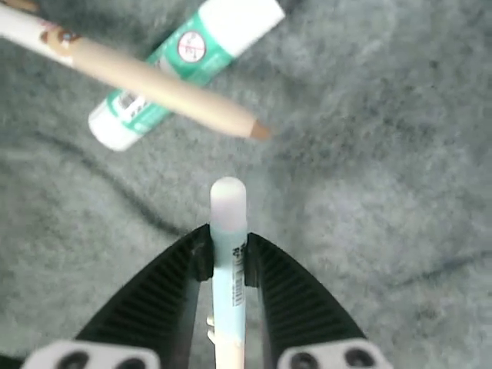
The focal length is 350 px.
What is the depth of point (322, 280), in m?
0.189
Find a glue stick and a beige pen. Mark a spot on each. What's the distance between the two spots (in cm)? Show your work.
Glue stick: pixel (224, 27), depth ≈ 11.3 cm
Beige pen: pixel (103, 63), depth ≈ 11.5 cm
Difference in the image plane ≈ 4.2 cm
Depth difference = 11.5 - 11.3 = 0.2 cm
Distance = √(difference in the image plane² + depth difference²) = √(4.2² + 0.2²) = 4.2 cm
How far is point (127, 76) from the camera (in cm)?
11.5
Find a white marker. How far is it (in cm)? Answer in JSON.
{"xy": [227, 192], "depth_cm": 11.8}
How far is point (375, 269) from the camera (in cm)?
18.3
